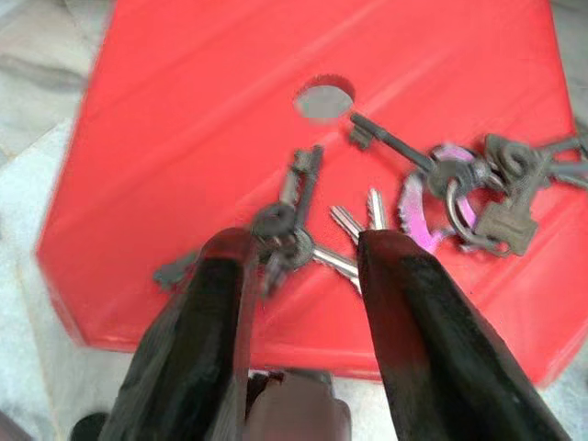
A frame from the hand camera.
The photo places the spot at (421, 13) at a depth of 20.4 cm.
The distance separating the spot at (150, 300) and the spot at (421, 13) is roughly 20.5 cm.
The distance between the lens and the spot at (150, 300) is 16.4 cm.
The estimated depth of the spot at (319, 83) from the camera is 19.5 cm.
